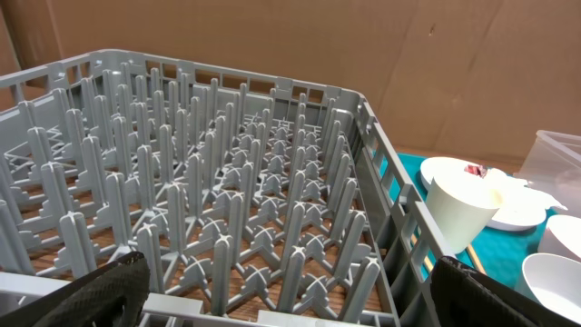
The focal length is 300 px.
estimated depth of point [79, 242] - 195mm
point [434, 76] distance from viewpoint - 565mm
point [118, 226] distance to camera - 271mm
